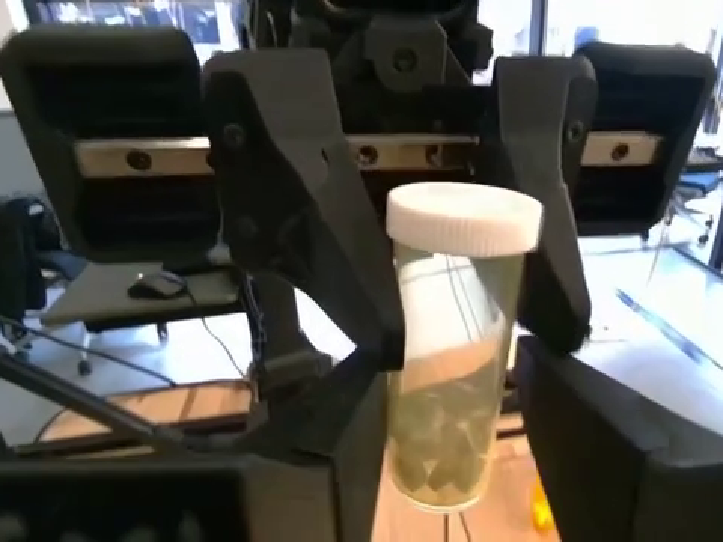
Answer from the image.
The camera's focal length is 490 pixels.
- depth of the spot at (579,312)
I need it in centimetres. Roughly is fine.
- Roughly 9 centimetres.
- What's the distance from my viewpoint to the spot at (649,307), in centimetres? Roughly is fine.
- Roughly 251 centimetres.
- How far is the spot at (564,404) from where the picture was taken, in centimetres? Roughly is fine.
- Roughly 8 centimetres.
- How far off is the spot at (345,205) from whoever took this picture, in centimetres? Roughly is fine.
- Roughly 10 centimetres.
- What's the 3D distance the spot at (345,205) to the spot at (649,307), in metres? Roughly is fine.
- Roughly 2.88 metres.
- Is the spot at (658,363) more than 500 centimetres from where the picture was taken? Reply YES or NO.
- NO.
